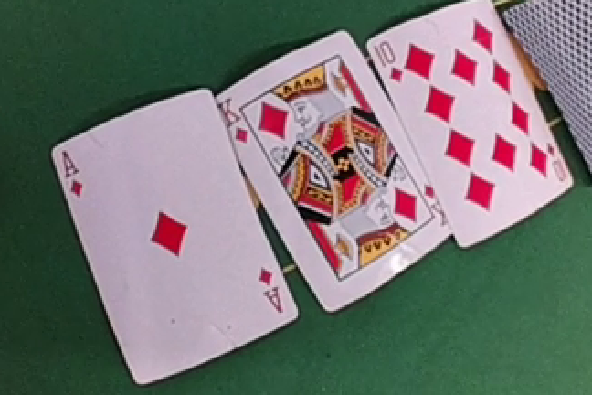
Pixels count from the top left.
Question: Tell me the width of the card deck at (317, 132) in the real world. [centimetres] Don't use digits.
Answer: six centimetres

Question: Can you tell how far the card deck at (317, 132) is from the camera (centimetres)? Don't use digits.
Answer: twenty-one centimetres

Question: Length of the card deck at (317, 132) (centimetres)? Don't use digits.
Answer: eight centimetres

